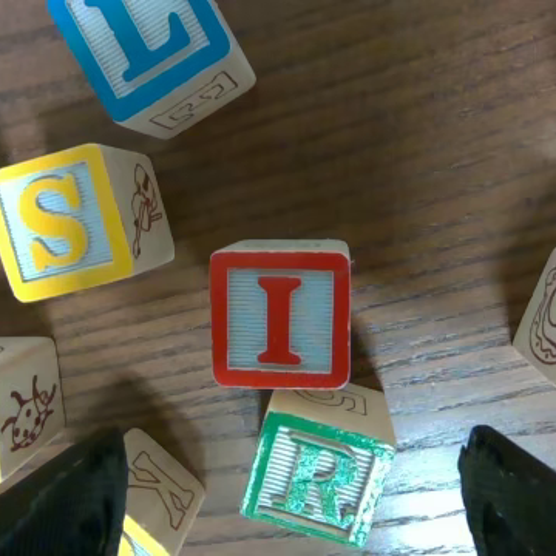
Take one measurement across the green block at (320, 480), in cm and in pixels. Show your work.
Real span ≈ 2.9 cm
Edge pixels: (256, 462), (379, 497)
Apparent span = √((379 - 256)² + (497 - 462)²) = 128 px
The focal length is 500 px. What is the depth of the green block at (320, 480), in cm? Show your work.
Depth = focal length · real span / apparent span = 500 · 2.9 / 128 = 11.3 cm
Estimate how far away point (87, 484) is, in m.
0.081
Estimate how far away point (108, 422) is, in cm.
14.9
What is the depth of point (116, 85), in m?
0.104
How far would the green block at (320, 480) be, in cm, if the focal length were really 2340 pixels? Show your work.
Depth = focal length · real span / apparent span = 2340 · 2.9 / 128 = 53.0 cm
